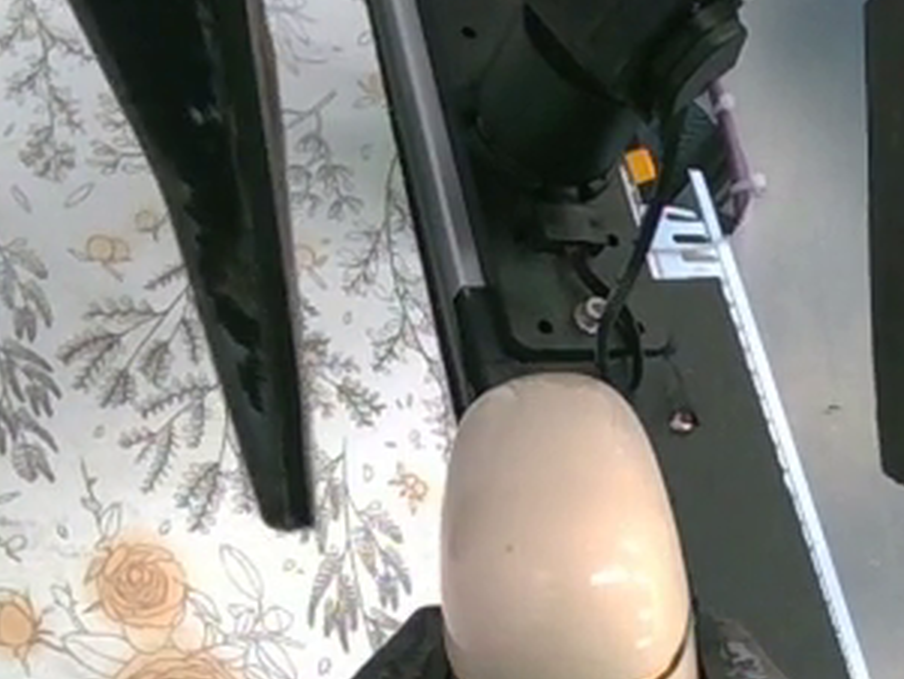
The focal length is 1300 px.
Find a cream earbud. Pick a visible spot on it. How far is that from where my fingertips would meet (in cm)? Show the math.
Where the fingertips would meet: pixel (578, 645), depth: about 14.9 cm
Cream earbud: pixel (560, 536), depth: about 11.2 cm
Forward = object depth - fingertip depth = 11.2 - 14.9 = -3.7 cm
Right of the fingertips: about -0.1 cm
Down from the fingertips: about -1.4 cm
Total distance = sqrt(forward^2 + right^2 + down^2) = sqrt((-3.7)^2 + (-0.1)^2 + (-1.4)^2) = 4.0 cm
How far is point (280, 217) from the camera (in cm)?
11.4
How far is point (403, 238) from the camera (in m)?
0.489
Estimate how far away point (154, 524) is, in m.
0.401
